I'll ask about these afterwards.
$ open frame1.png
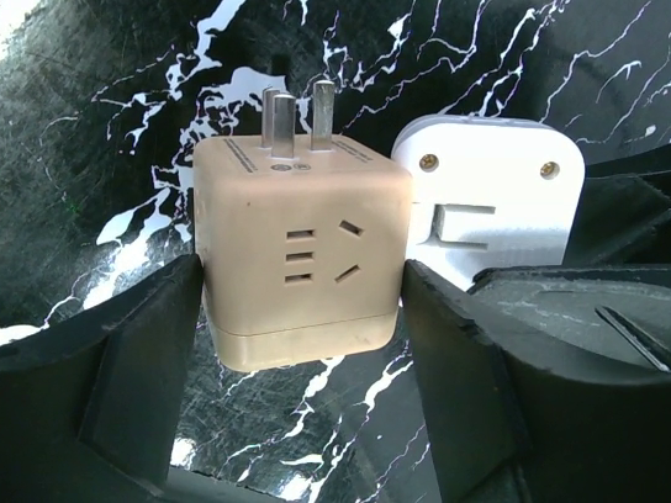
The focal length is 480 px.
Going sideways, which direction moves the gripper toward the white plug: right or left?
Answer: Right.
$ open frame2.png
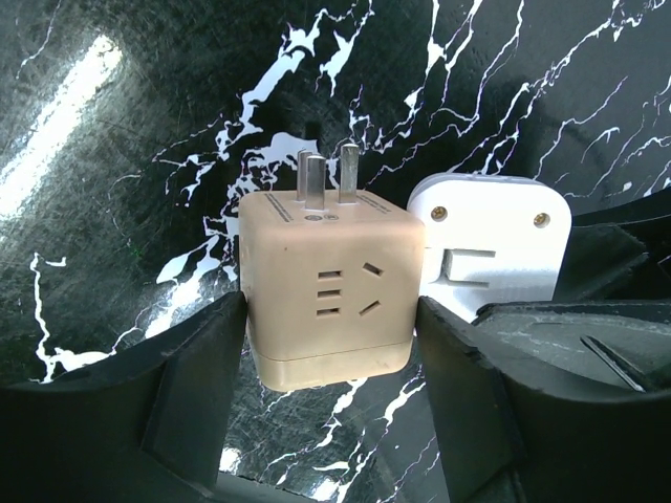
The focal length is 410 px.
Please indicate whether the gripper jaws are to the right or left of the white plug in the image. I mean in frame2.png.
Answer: Left.
